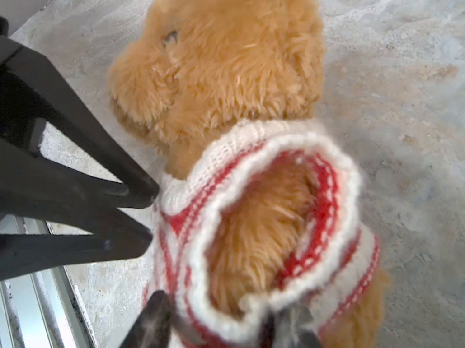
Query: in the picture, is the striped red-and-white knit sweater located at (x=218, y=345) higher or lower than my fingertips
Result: lower
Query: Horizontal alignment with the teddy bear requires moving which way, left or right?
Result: right
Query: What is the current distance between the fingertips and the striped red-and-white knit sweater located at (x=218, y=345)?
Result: 1.3 cm
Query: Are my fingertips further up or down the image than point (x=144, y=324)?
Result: up
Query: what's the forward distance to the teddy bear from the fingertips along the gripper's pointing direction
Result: 0.5 cm
